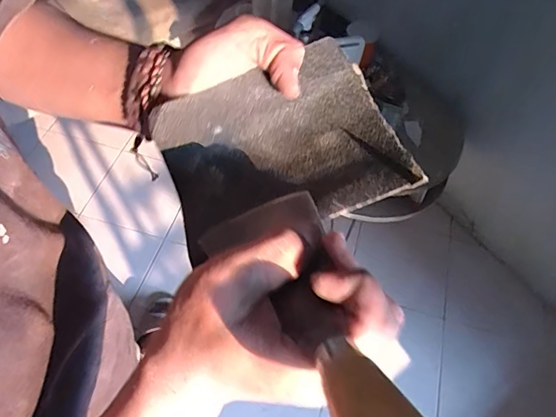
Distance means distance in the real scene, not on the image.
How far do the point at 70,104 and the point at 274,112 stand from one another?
0.480ft

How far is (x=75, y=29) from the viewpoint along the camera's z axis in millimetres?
332

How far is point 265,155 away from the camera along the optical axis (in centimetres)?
30.2

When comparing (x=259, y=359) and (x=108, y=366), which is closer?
(x=259, y=359)

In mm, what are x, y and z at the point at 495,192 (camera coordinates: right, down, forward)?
(740, -55, 1573)

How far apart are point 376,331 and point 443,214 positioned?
5.425 feet

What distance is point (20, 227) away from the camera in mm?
261

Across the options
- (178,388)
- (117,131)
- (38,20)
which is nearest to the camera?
(178,388)

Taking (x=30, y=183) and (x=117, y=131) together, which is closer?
(x=30, y=183)

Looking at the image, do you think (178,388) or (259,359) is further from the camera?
(178,388)

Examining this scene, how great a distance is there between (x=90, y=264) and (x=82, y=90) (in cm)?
13.2

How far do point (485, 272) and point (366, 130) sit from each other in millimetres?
1564

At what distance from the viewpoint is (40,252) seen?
0.286m

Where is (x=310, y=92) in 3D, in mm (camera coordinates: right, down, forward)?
(22, -78, 308)

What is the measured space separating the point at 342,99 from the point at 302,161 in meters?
0.054

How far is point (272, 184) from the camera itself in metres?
0.292

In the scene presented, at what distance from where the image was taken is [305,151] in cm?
29.7

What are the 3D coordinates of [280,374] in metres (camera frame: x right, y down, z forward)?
(0.001, 0.067, 0.187)

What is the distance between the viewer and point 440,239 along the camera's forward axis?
175.7cm

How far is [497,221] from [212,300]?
1.624 m

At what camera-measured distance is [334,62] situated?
309 mm

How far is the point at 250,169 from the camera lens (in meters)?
0.302

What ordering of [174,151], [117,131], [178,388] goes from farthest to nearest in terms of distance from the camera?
[117,131], [174,151], [178,388]
